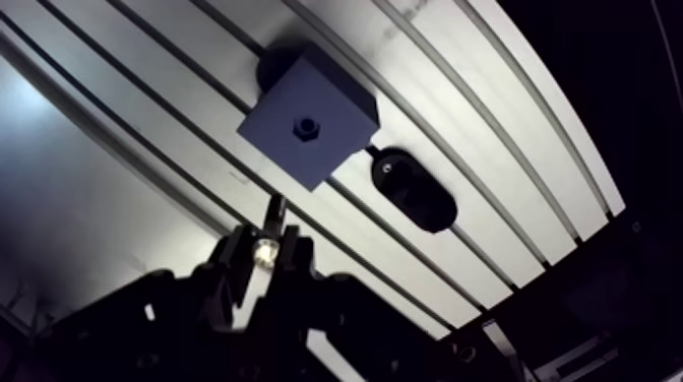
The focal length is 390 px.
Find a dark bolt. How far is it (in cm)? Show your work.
Pixel: (307, 127)
Edges: (293, 130), (319, 130)
Size in the image = 319 - 293 = 26 px
True size ~ 1.9 cm
Distance from the camera = focal length * true size / size in the image = 390 * 1.9 / 26 = 28.5 cm
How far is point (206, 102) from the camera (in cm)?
33.4
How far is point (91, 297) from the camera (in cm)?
47.6
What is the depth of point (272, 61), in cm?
30.3
